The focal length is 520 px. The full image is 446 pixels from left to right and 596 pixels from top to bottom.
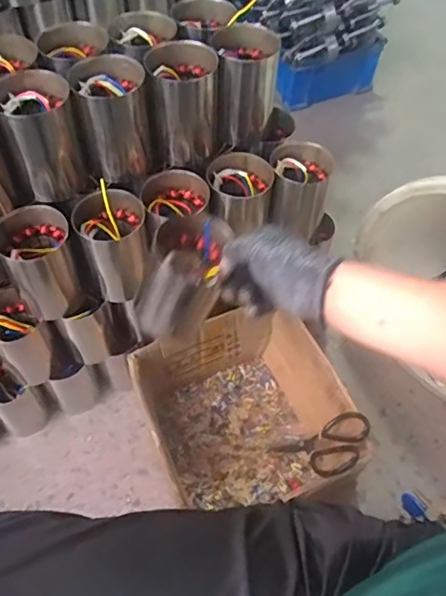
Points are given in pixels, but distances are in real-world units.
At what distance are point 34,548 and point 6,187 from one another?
1.486 feet

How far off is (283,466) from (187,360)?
238 mm

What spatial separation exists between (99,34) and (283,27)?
80.9 cm

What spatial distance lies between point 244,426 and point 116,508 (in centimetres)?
24.5

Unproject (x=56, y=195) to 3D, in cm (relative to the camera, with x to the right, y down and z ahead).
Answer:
(-22.2, -13.6, 69.7)

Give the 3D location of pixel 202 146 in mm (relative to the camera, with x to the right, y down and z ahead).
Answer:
(-29, -214, 741)

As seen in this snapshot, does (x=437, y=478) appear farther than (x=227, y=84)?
Yes

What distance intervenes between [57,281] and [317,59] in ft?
3.21

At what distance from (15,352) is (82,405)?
21.2 centimetres

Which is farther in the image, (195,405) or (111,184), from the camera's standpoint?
(195,405)

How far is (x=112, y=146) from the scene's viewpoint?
27.03 inches

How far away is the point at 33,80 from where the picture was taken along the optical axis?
0.64m

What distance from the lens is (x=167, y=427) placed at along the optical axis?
2.975 ft

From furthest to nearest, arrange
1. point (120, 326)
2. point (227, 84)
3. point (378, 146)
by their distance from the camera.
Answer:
point (378, 146) → point (120, 326) → point (227, 84)

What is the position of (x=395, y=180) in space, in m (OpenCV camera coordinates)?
(0.471, -0.321, 1.427)

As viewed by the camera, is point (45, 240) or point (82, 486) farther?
point (82, 486)

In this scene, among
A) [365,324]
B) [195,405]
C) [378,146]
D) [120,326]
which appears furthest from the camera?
[378,146]

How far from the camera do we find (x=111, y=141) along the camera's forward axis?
680 millimetres

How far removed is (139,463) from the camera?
89.3cm

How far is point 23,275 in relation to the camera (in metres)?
0.67

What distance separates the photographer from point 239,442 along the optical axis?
0.90m

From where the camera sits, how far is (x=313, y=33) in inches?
50.43

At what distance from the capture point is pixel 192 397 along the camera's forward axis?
944mm
